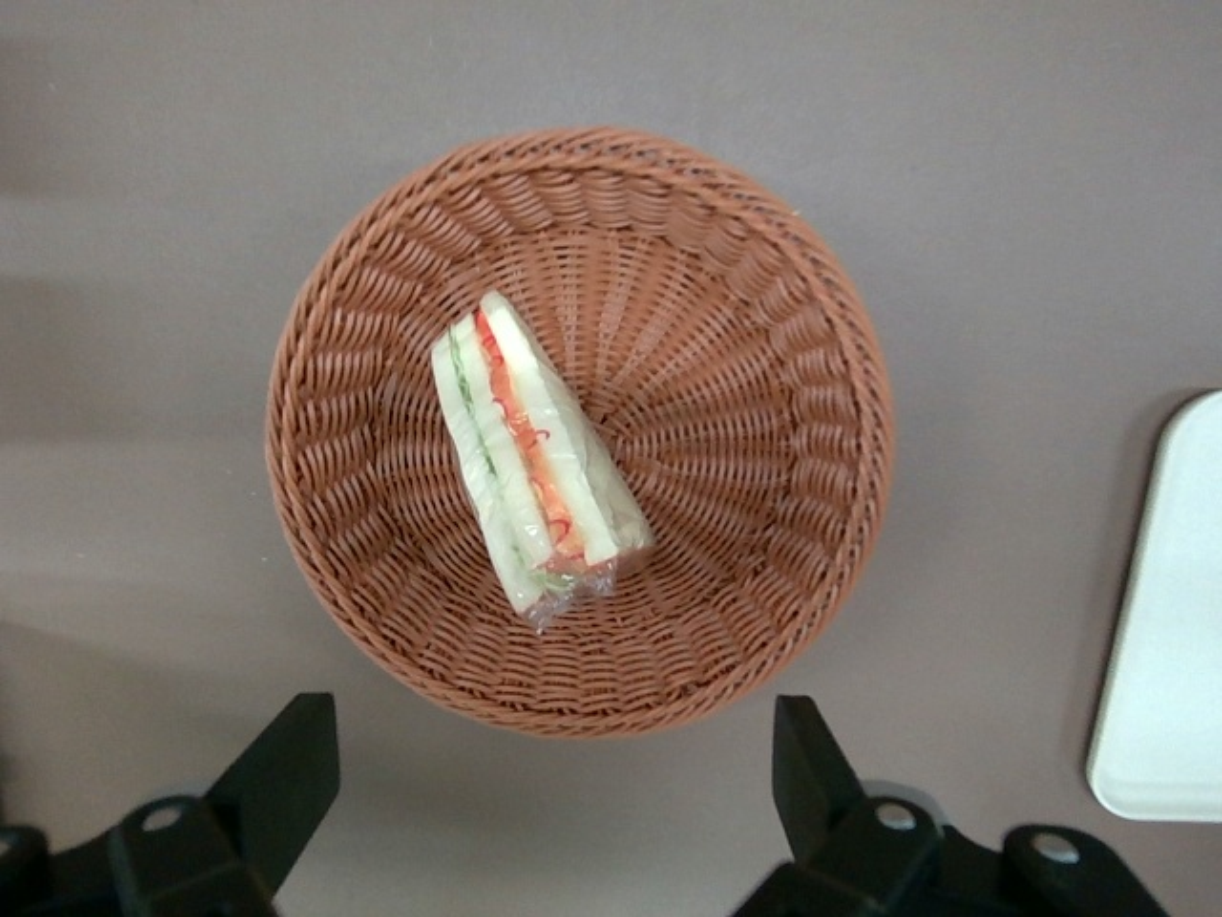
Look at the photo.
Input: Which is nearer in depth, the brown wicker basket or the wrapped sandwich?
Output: the wrapped sandwich
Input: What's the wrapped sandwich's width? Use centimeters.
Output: 5.6cm
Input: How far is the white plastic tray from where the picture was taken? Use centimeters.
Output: 44.7cm
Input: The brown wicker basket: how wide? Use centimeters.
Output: 28.7cm
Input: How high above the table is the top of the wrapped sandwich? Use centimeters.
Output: 13.0cm
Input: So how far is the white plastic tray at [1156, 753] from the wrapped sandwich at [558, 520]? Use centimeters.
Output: 41.5cm
